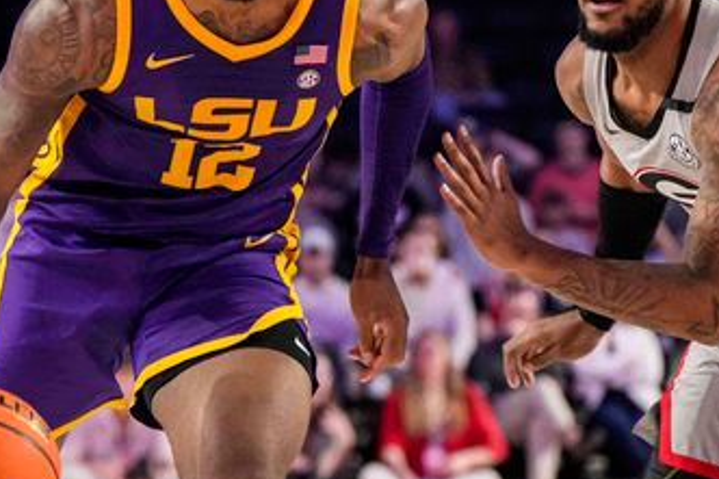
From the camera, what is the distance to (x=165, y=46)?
29.4ft

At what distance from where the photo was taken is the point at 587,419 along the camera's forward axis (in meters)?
26.6

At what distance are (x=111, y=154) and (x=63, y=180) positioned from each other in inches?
7.3

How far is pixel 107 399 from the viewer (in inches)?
366

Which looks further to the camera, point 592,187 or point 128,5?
point 592,187

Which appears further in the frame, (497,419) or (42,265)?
(497,419)

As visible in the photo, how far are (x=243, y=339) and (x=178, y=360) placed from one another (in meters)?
0.13

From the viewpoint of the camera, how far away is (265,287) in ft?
30.6

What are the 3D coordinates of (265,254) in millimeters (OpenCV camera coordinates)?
(-188, 30, 9489)

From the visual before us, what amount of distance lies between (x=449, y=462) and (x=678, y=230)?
3.52m

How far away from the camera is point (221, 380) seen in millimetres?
8843

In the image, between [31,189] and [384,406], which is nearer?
[31,189]

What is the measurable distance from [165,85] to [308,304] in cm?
1667

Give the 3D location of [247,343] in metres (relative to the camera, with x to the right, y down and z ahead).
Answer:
(-0.21, 0.20, 9.05)

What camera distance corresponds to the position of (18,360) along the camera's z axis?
9.17m

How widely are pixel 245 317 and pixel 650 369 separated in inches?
669

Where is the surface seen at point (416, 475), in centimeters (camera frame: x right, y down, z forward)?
(31, 127, 2559)

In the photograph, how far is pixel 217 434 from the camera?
28.3 feet

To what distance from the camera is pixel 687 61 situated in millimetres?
9218

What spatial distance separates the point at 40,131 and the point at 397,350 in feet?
4.05

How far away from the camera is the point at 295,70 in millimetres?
9204
